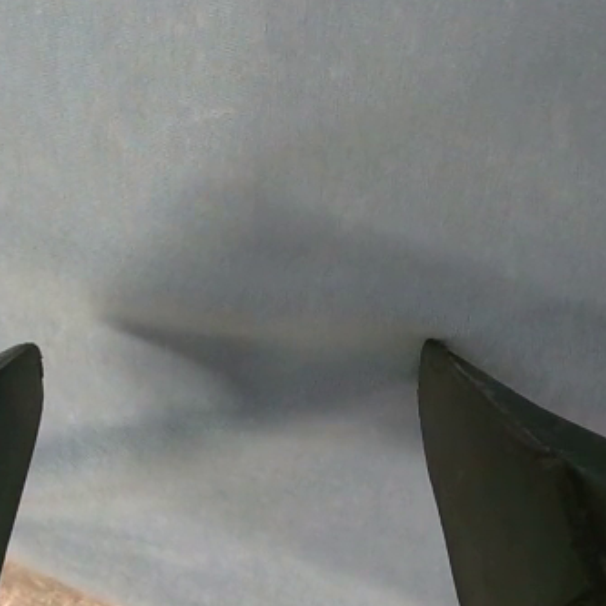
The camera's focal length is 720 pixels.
remaining gripper advance to the cloth at pixel <239, 79>, in mm? Just the number. It may not be in the frame, in which case answer none.

35

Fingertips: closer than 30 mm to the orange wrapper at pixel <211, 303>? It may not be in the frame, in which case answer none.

none

